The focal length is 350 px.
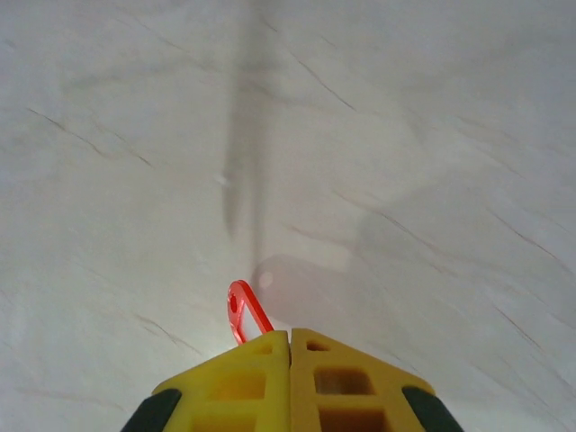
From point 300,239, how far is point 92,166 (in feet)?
0.33

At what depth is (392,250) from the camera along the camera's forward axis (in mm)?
125

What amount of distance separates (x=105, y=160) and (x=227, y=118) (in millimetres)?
60

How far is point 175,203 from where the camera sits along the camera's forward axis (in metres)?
0.15

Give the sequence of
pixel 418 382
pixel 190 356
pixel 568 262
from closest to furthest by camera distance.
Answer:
pixel 418 382 → pixel 568 262 → pixel 190 356

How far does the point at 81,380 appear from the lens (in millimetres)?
157

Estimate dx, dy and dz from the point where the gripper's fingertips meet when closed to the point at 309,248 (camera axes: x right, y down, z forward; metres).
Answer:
(0.008, -0.023, 0.040)

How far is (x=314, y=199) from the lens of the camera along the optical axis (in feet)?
0.44

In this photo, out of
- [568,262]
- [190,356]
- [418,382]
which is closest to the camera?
[418,382]

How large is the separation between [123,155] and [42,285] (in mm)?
74

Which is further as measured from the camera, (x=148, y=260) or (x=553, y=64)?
(x=148, y=260)

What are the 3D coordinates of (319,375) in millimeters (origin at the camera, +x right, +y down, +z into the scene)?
(7, 32, 71)

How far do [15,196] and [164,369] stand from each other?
0.11 meters

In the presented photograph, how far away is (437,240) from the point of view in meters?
0.12

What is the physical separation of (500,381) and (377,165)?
0.08 m

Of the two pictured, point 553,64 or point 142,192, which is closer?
point 553,64

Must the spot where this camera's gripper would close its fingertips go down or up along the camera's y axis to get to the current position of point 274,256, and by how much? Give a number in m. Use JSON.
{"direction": "up", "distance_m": 0.020}

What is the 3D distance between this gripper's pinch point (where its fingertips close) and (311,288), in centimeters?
4.1

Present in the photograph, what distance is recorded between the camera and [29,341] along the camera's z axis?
0.17 metres

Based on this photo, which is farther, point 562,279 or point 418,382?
point 562,279

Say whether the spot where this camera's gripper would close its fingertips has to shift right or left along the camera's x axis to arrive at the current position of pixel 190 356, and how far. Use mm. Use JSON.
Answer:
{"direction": "left", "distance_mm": 40}

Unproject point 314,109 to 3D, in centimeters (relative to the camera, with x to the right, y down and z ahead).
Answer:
(1.2, -4.1, 13.4)

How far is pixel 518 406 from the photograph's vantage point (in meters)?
0.11

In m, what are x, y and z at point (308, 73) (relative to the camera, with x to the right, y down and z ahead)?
(0.009, -0.055, 0.135)

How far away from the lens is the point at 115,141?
0.16m

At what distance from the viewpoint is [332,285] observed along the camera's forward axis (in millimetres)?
130

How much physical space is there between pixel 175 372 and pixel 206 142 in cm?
9.6
